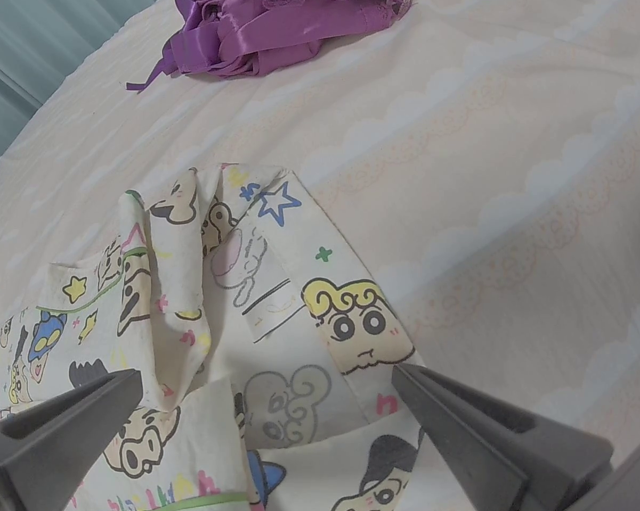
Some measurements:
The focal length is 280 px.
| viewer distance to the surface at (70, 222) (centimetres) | 20.8 |
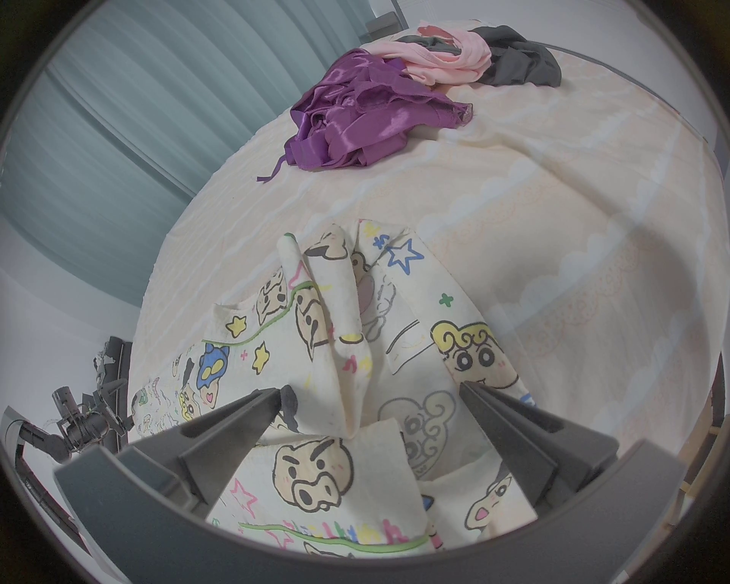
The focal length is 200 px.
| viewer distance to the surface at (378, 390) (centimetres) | 10.2 |
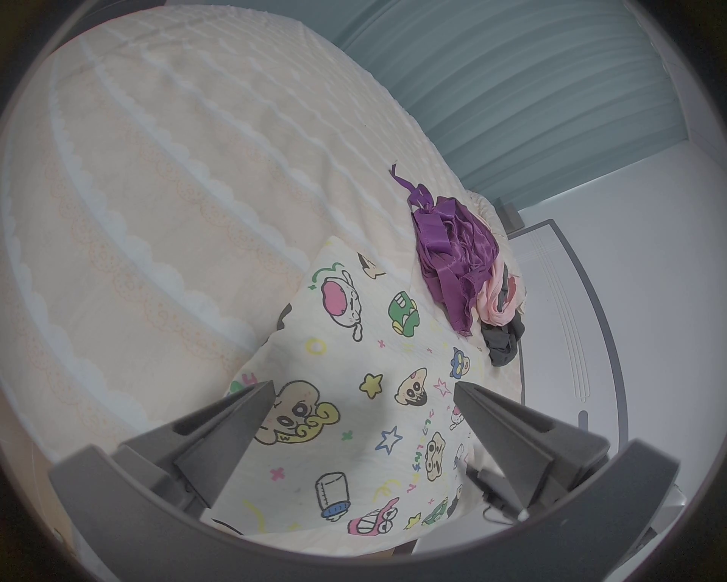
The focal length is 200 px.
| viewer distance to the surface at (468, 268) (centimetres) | 30.4 |
